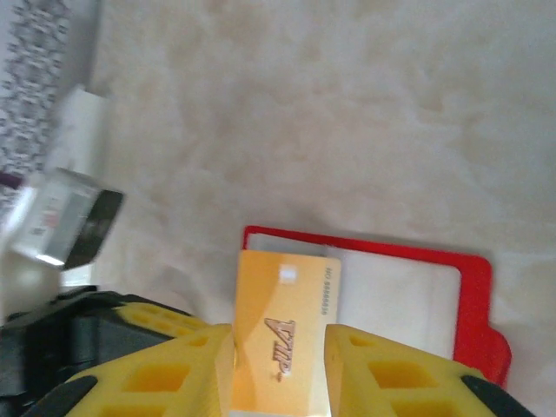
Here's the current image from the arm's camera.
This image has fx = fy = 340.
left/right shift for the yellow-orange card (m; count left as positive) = -0.004
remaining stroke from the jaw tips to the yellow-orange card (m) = 0.076
